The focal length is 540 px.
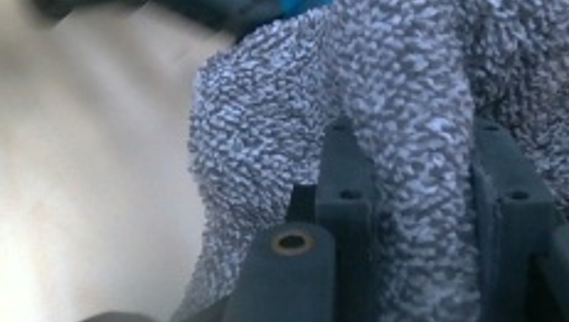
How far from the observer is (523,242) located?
0.062 m

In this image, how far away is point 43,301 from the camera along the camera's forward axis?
0.673 feet

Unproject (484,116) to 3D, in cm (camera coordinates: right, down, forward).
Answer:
(3.3, -0.7, 8.5)

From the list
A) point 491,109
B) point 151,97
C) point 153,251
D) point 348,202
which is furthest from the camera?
point 151,97

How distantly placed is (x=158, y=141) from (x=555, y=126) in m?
0.159

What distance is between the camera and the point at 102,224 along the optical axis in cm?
20.9

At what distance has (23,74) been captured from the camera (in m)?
0.254

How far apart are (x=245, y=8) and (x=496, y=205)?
0.124 meters

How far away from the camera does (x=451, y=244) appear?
69 millimetres

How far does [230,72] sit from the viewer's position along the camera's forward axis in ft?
0.344

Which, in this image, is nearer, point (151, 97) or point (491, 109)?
point (491, 109)

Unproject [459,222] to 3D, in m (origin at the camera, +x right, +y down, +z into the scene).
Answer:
(0.023, 0.008, 0.070)

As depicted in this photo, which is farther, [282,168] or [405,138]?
[282,168]

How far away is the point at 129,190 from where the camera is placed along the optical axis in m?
0.211

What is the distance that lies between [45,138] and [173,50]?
6.3 cm

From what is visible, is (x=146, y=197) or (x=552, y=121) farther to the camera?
(x=146, y=197)

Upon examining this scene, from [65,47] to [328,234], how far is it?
0.224 m

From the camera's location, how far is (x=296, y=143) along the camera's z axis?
0.092m

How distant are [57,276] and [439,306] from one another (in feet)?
0.562

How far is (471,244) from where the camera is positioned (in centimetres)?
6.9

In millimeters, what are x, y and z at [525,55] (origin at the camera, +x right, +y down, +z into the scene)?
(38, -16, 78)

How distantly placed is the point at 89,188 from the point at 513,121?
17.4cm

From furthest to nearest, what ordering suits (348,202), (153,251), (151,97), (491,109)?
1. (151,97)
2. (153,251)
3. (491,109)
4. (348,202)
